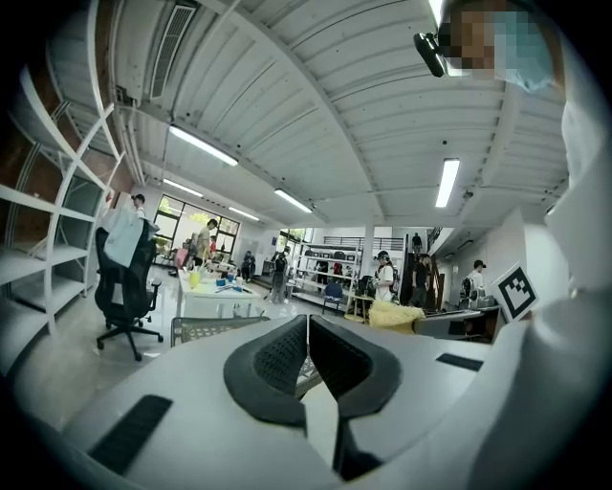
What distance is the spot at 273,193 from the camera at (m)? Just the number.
3.77
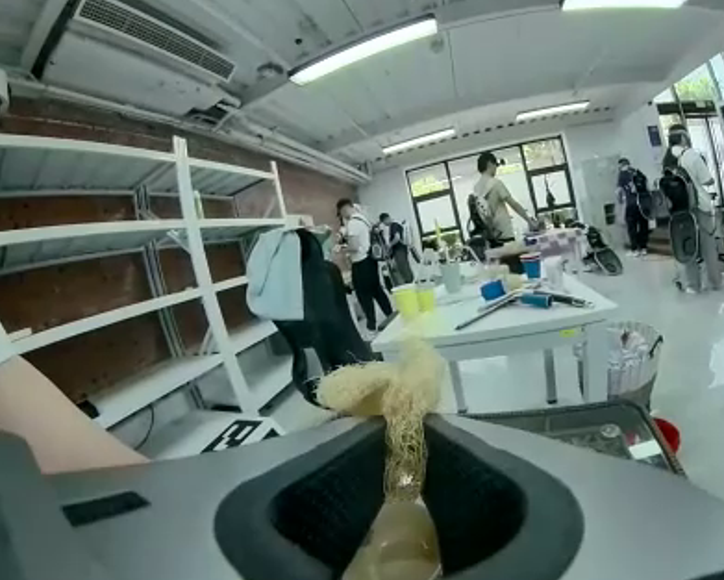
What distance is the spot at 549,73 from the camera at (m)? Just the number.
2.54
